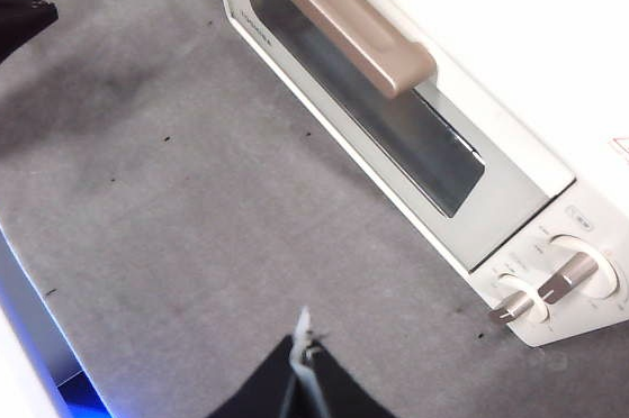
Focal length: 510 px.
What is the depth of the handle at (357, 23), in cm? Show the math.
Real size: about 2.5 cm
Edge pixels: (336, 45), (373, 8)
Size in the image = sqrt((373 - 336)^2 + (45 - 8)^2) = 52 px
Depth = focal length * real size / size in the image = 510 * 2.5 / 52 = 24.5 cm
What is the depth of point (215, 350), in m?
0.38
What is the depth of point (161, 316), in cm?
39.2
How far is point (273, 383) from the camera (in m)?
0.10
